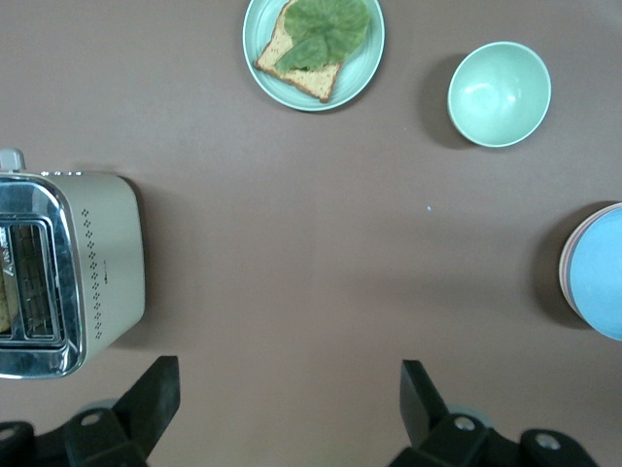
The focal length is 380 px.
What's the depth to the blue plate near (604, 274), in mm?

approximately 551 mm

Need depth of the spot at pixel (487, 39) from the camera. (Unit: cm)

approximately 53.7 cm

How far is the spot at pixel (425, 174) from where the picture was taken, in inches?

approximately 22.5 in

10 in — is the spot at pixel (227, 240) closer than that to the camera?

no

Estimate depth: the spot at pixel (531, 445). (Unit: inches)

approximately 3.7 in

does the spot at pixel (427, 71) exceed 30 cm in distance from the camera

yes

